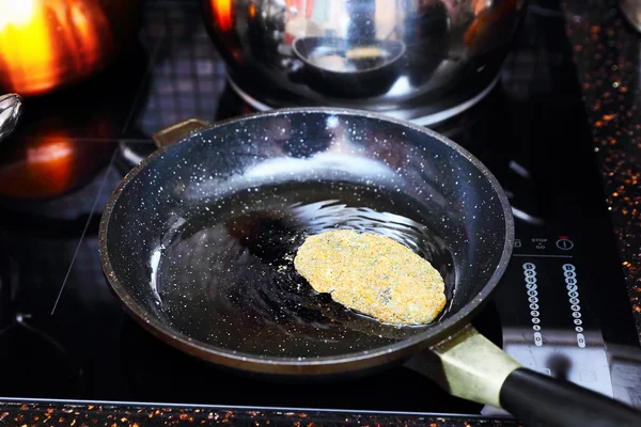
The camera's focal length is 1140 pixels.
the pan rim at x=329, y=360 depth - 708 mm
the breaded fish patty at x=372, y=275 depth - 826 mm
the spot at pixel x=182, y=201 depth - 925 mm
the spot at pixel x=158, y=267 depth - 866 mm
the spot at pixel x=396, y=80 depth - 916 mm
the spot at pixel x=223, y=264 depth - 861 mm
